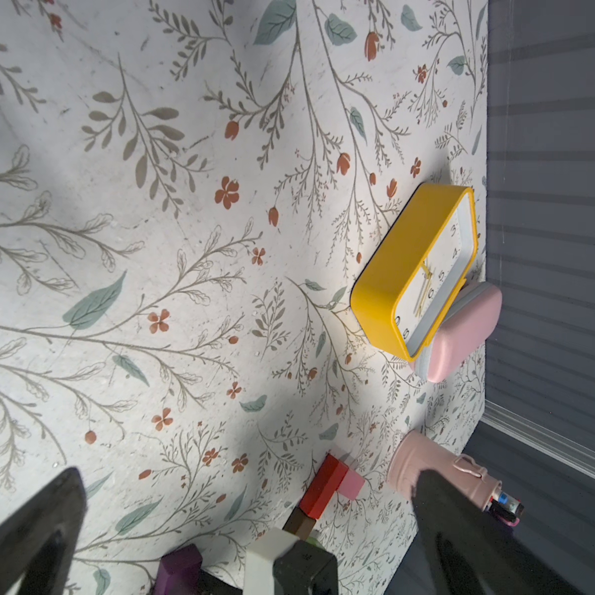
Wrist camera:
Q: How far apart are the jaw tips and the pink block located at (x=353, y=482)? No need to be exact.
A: ~34 cm
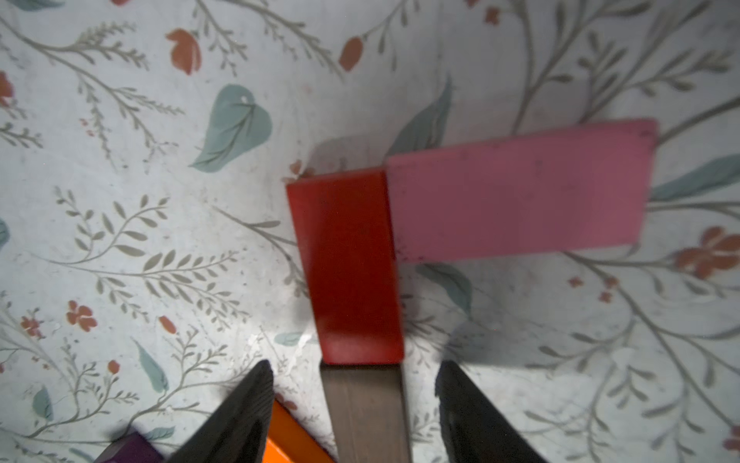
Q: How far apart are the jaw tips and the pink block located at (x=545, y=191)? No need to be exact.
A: ~8 cm
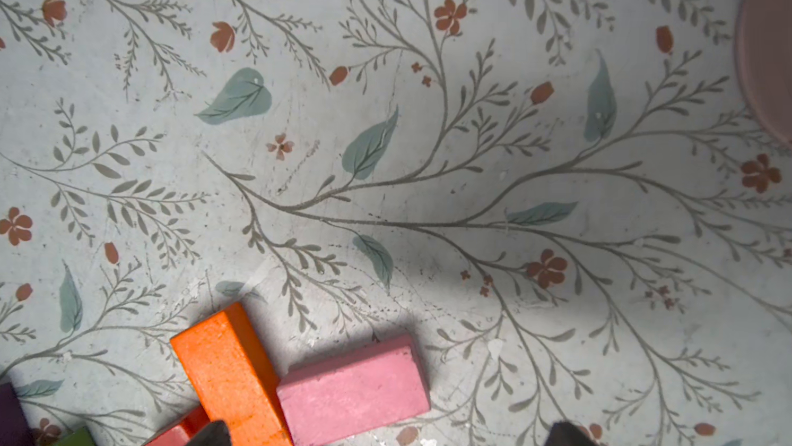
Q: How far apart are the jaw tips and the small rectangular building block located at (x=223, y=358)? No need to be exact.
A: ~9 cm
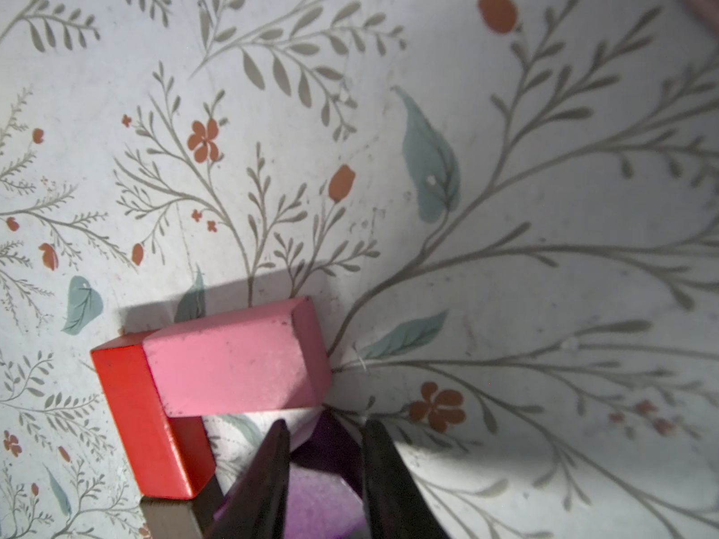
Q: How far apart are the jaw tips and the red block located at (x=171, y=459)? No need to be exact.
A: ~7 cm
